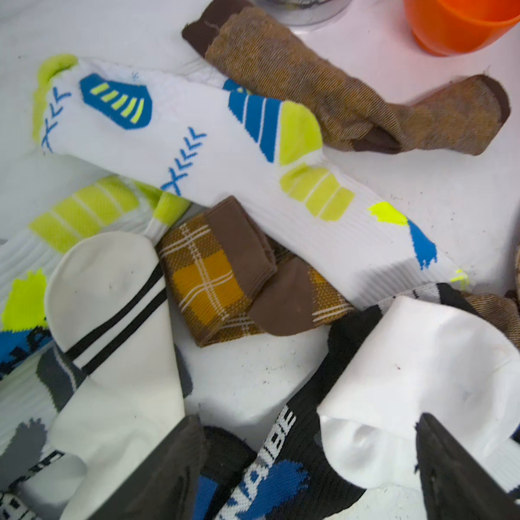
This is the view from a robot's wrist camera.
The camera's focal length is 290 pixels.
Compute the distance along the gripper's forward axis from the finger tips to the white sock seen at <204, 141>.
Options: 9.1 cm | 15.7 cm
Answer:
15.7 cm
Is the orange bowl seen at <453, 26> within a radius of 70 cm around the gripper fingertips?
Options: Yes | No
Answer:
Yes
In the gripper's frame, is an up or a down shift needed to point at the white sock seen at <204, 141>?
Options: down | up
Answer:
up
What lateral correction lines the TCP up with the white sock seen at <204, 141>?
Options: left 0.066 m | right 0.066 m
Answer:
left 0.066 m
